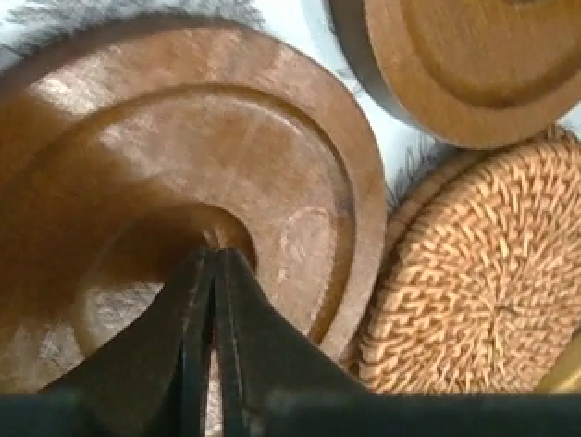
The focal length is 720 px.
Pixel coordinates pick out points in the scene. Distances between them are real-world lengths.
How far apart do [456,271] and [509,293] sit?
0.100 ft

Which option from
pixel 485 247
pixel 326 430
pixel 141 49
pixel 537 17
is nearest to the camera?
pixel 326 430

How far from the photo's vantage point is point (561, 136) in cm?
20.0

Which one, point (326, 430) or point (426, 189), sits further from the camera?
point (426, 189)

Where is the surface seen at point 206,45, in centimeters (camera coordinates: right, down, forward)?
(-1.4, -3.0, 12.0)

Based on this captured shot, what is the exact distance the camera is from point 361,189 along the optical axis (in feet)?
0.52

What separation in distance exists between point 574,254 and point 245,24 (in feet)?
0.44

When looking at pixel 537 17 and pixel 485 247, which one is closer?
pixel 537 17

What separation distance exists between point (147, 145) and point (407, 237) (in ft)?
0.25

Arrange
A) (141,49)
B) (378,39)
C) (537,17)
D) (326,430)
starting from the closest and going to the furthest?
(326,430), (141,49), (378,39), (537,17)

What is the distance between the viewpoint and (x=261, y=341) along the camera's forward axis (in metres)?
0.09

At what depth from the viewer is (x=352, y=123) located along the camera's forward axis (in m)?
0.15

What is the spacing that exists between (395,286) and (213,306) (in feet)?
0.24

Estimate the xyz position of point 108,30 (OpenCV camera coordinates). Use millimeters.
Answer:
(-31, -32, 117)

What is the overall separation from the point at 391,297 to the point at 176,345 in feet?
0.31

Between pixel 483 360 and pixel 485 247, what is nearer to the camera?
pixel 485 247

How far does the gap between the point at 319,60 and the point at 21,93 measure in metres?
0.07

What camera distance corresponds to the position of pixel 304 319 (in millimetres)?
167

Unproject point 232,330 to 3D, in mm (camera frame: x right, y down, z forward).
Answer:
(-8, 15, 97)

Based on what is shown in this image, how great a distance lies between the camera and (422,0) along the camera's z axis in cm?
14.8

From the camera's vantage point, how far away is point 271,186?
14.3 cm

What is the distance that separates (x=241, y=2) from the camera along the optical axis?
0.437 feet

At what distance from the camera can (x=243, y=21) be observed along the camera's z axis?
0.14 metres
